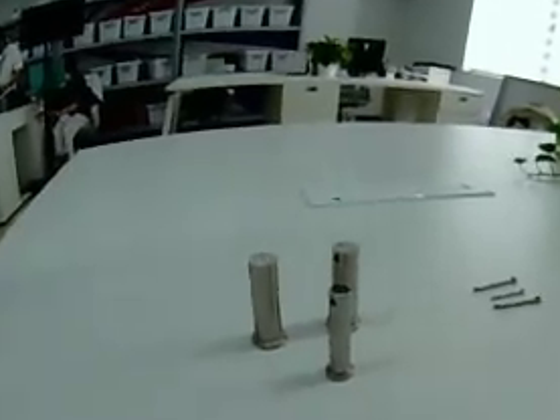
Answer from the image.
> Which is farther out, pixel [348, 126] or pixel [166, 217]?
Pixel [348, 126].
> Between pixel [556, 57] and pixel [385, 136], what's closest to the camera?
Pixel [385, 136].
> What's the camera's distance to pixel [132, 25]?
Roughly 485.3 cm.
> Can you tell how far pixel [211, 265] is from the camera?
Roughly 41.0 cm.
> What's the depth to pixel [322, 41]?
Roughly 339.9 cm.
